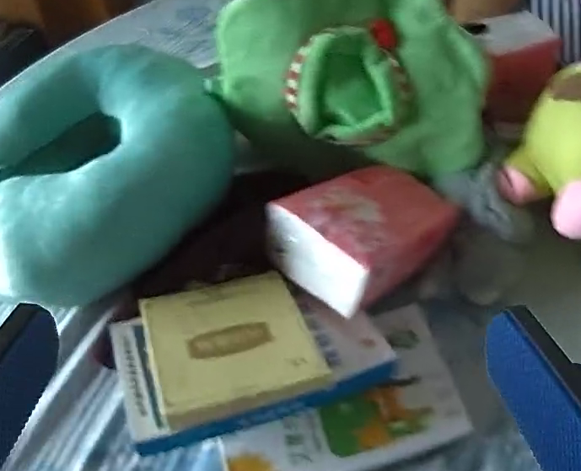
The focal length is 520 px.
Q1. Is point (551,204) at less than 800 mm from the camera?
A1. Yes

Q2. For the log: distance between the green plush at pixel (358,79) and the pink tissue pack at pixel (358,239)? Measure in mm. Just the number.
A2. 124

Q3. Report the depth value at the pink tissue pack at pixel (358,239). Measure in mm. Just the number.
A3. 320

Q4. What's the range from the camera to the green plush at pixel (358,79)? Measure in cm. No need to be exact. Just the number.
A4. 36

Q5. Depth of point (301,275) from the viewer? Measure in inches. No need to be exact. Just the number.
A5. 14

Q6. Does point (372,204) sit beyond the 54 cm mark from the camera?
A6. No

